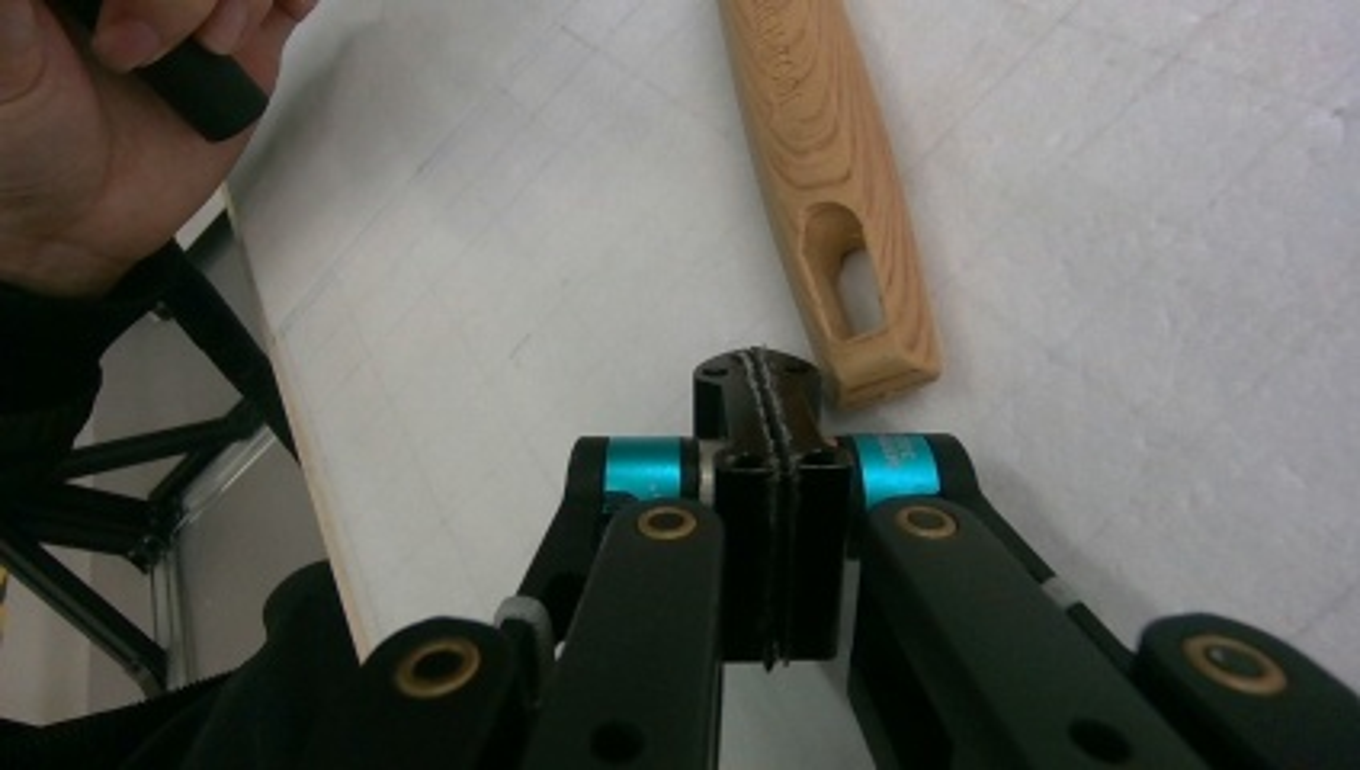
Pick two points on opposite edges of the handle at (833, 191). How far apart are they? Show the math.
Physical size ≈ 2.0 cm
Endpoints: (768, 210), (895, 175)
Apparent size = √((895 - 768)² + (210 - 175)²) = 132 px
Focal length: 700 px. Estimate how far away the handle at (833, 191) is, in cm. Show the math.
Distance = focal length · physical size / apparent size = 700 · 2.0 / 132 = 10.6 cm
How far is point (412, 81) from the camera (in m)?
0.226
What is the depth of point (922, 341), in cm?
10.1
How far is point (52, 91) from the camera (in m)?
0.176
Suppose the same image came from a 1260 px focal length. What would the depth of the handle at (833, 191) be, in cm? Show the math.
Distance = focal length · physical size / apparent size = 1260 · 2.0 / 132 = 19.1 cm
